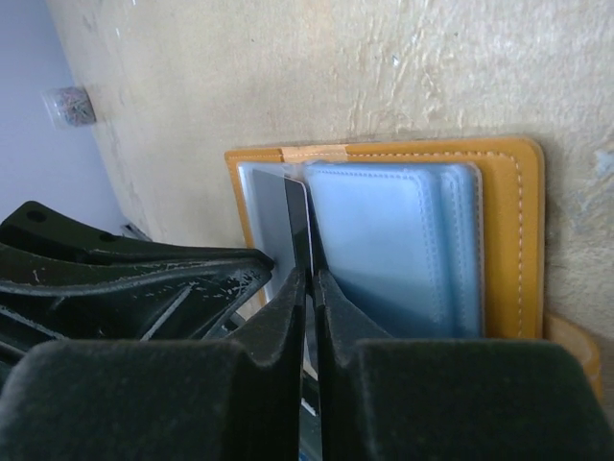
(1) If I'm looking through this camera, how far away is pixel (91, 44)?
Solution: Pixel (91, 44) sits about 16.0 in away.
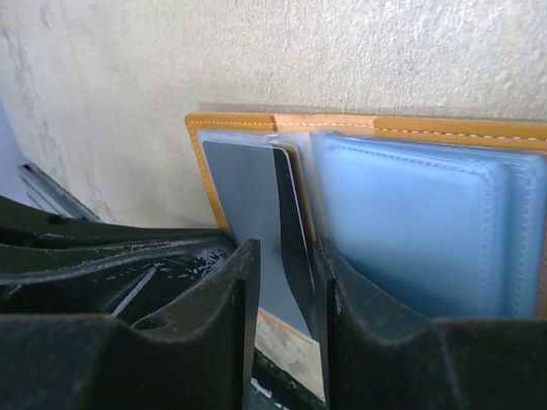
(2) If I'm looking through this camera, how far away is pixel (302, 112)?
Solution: Pixel (302, 112) sits about 5.4 in away.
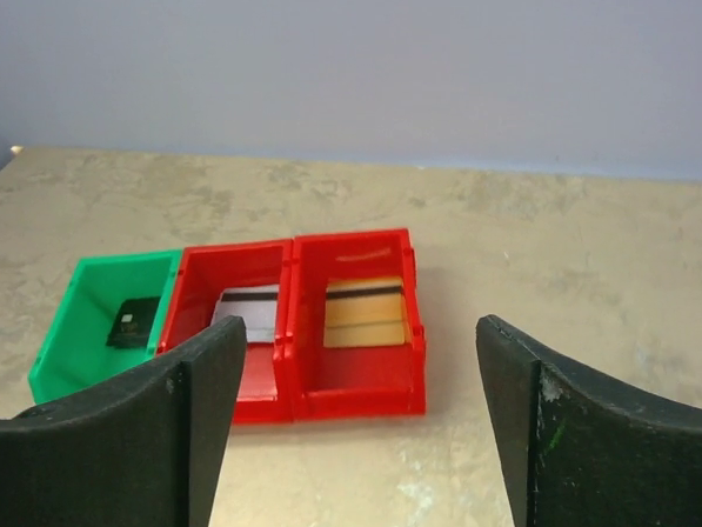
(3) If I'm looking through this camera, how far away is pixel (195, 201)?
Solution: Pixel (195, 201) sits about 26.2 in away.
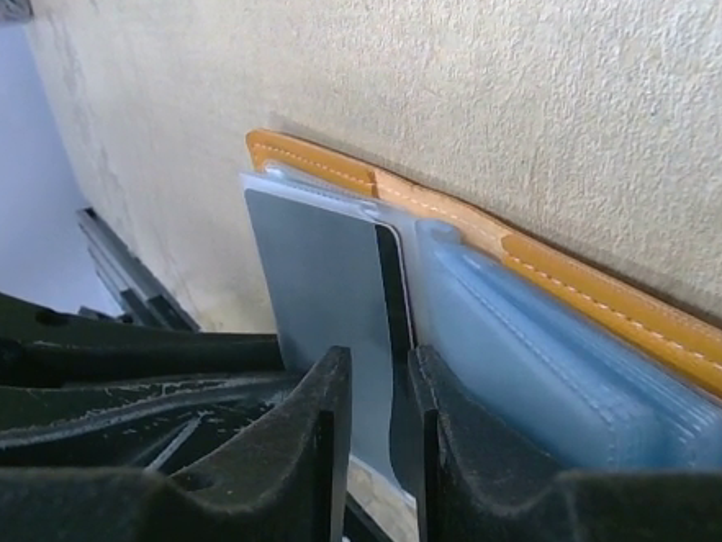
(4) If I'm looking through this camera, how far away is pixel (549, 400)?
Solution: Pixel (549, 400) sits about 3.9 in away.
